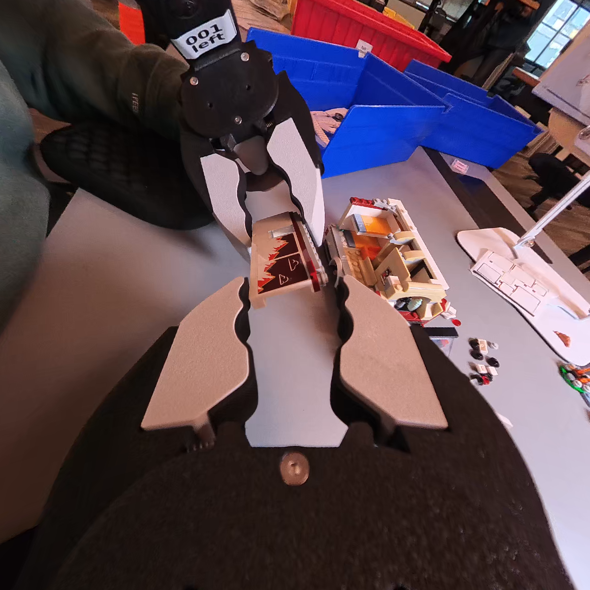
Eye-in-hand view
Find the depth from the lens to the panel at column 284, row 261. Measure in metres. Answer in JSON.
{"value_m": 0.145}

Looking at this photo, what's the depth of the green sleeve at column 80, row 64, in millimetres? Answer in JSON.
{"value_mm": 245}

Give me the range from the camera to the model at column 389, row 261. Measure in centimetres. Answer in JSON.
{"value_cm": 22.6}

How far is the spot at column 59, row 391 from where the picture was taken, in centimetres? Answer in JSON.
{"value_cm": 14.9}

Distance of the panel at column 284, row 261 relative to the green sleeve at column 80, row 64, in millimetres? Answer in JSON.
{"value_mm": 310}

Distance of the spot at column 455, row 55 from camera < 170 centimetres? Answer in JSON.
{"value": false}

